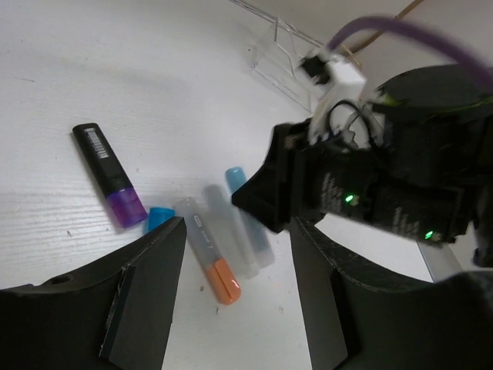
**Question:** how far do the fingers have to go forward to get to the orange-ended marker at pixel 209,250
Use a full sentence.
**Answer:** Moving straight along its axis, the tool tip reaches the level of the orange-ended marker at pixel 209,250 after 0.066 m.

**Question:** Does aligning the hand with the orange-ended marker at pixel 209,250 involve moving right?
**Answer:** no

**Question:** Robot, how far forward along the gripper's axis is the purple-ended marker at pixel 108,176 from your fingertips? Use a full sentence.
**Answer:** Along where the gripper points, the separation between its tips and the purple-ended marker at pixel 108,176 is 0.100 m.

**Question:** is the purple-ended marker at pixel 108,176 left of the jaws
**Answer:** yes

